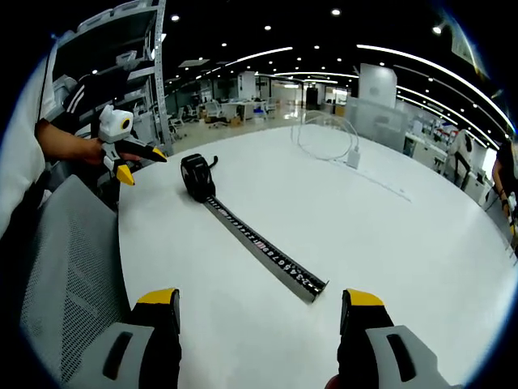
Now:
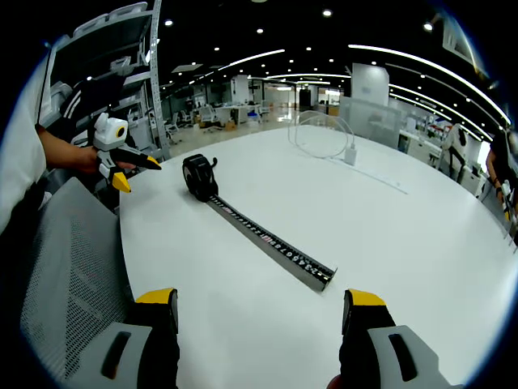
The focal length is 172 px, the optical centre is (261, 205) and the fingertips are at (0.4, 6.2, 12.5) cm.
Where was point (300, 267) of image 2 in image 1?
[291, 276]
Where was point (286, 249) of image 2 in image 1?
[279, 257]
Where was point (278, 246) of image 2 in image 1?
[270, 253]
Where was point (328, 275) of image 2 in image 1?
[319, 287]
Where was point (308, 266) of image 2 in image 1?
[300, 276]
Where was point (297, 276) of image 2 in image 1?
[288, 286]
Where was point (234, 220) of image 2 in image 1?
[229, 223]
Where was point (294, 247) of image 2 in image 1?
[286, 255]
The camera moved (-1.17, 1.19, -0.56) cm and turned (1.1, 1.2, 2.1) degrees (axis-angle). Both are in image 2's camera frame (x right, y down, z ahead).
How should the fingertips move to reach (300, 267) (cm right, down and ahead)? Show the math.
Same point in image 1: (291, 276)
Lens distortion: too large to triangulate
Estimated depth ≈ 18.9 cm
Right of the camera ≈ 4.6 cm
Down from the camera ≈ 7.2 cm
Offset = (right, down, depth) - fingertips = (4.6, 7.2, 18.9) - (0.4, 6.2, 12.5) = (4.2, 1.0, 6.4) cm
Is that point where the fingertips would close? no
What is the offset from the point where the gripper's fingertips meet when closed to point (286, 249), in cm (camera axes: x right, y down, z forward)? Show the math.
Same point in image 1: (279, 257)
Lens distortion: too large to triangulate
Estimated depth ≈ 21.5 cm
Right of the camera ≈ 3.3 cm
Down from the camera ≈ 5.6 cm
Offset = (right, down, depth) - fingertips = (3.3, 5.6, 21.5) - (0.4, 6.2, 12.5) = (2.9, -0.6, 9.0) cm
Is that point where the fingertips would close? no
